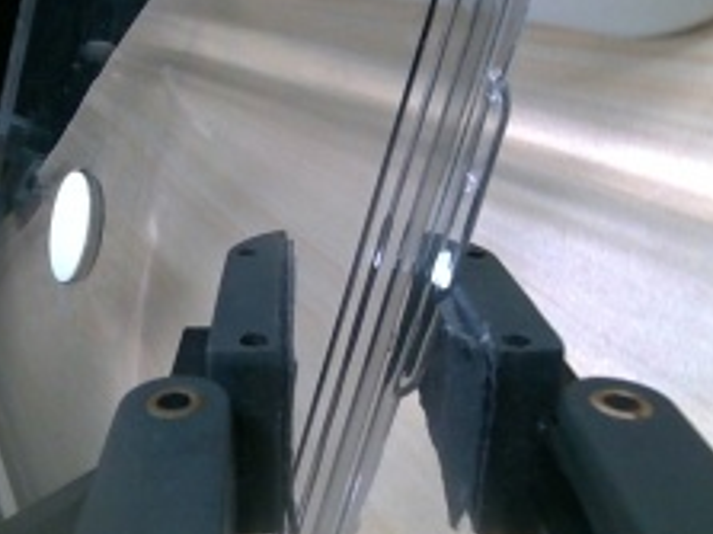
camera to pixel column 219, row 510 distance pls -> 0.055 m
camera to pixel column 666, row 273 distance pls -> 0.129 m
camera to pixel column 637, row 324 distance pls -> 0.128 m
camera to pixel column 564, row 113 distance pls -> 0.157 m
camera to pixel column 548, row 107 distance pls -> 0.160 m
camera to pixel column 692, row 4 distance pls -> 0.138 m
